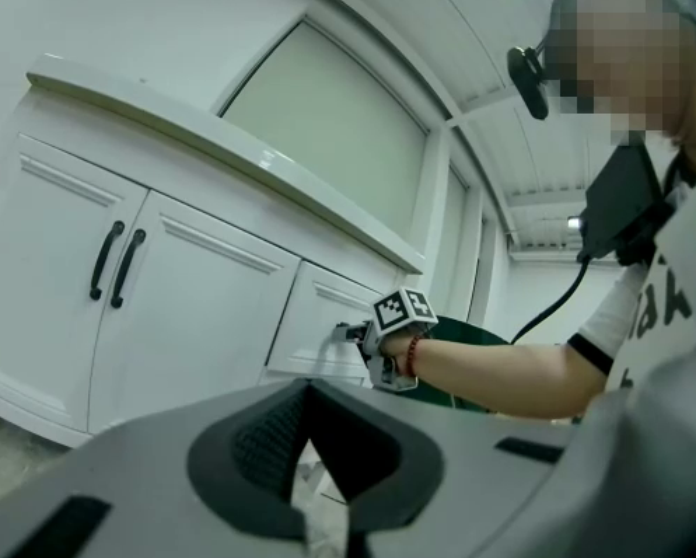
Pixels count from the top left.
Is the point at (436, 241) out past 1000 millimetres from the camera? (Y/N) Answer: Y
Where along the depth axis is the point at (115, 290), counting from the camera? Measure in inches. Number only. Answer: 7.3
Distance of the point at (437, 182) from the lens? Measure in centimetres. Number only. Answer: 173.6
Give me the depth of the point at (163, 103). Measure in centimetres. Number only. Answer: 18.1
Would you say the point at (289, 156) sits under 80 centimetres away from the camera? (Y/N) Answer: N
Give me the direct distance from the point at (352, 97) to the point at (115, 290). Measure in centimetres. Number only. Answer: 179.7
